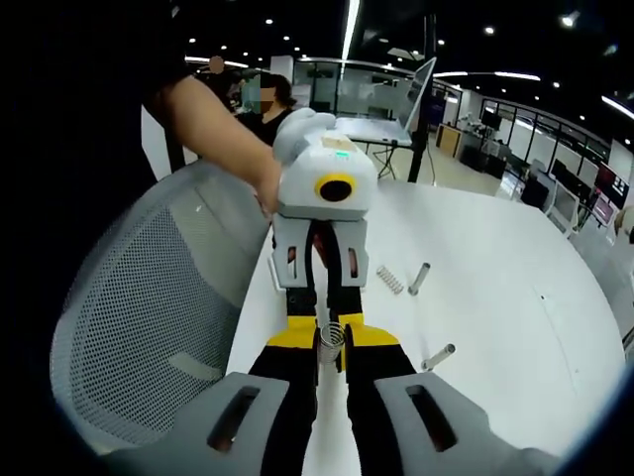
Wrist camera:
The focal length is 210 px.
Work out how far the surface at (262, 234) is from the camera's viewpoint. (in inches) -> 15.1 in.
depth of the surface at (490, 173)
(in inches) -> 140.7 in.
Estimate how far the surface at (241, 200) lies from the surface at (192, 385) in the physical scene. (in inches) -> 11.7 in.
